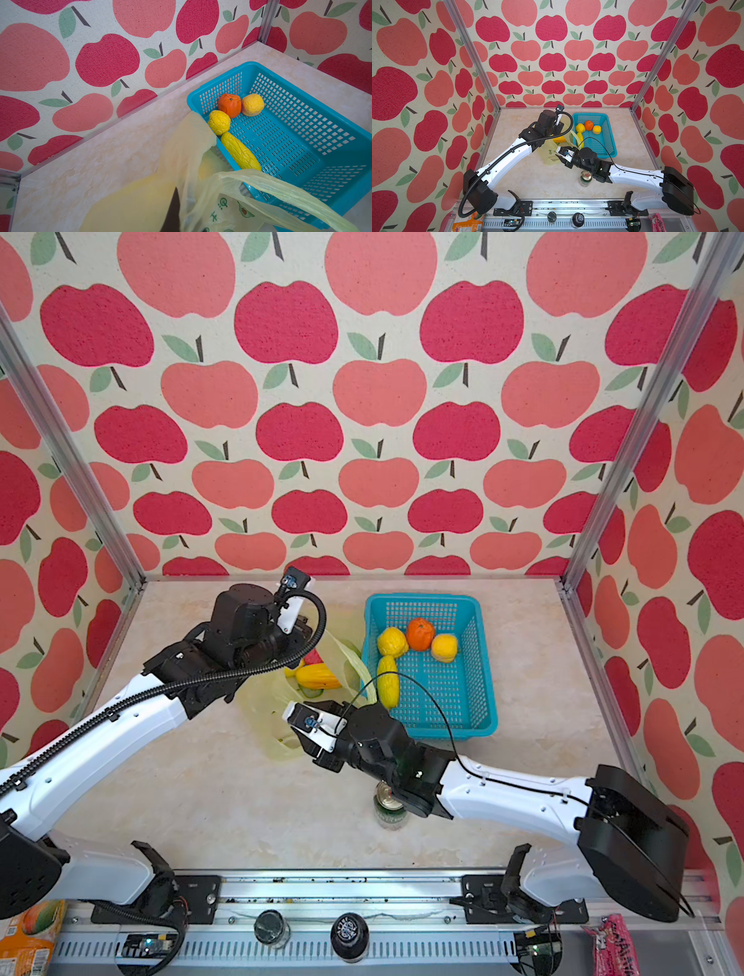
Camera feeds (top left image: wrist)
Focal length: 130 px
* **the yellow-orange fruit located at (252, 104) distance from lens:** 38.6 cm
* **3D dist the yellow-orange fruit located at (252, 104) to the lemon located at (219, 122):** 11.5 cm
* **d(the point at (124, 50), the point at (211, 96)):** 31.0 cm
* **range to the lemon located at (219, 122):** 36.7 cm
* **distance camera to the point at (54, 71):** 35.6 cm
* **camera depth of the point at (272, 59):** 56.1 cm
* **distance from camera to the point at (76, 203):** 37.8 cm
